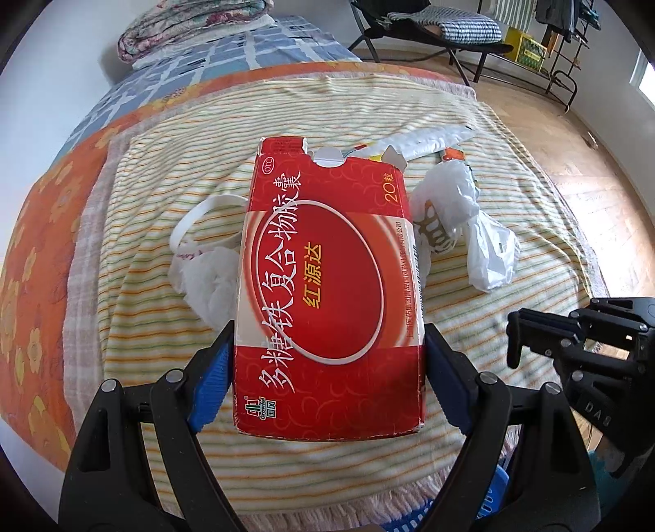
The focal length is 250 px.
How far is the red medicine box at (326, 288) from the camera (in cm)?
10.6
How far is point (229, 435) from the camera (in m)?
0.124
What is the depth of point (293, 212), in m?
0.112
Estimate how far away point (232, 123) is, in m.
0.257
